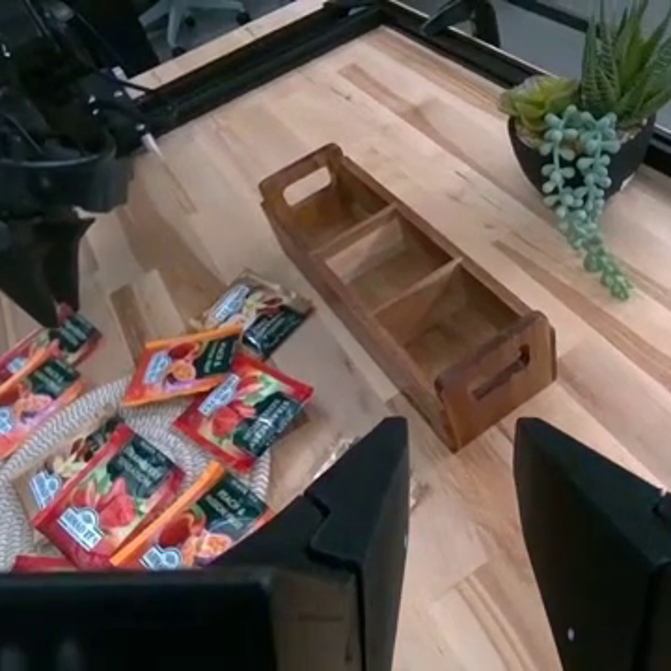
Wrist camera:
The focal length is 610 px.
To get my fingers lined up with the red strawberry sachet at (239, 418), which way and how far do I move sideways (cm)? left by 11.9 centimeters
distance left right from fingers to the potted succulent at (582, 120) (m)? right by 0.098 meters
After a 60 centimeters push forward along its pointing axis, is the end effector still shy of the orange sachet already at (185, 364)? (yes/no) no
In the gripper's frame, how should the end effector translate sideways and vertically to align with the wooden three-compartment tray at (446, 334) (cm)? right by 1.0 centimeters, then down by 8.0 centimeters
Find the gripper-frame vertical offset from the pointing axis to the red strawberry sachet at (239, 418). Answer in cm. down by 12.4 centimeters
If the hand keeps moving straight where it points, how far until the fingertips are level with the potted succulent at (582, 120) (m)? 0.317 meters
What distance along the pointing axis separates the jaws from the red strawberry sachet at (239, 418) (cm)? 23.7 centimeters
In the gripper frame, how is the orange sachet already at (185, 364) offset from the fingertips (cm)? left by 16.8 centimeters, then down by 10.8 centimeters, then forward by 28.5 centimeters
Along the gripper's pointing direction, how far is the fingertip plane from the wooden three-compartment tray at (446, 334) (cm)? 26.9 centimeters
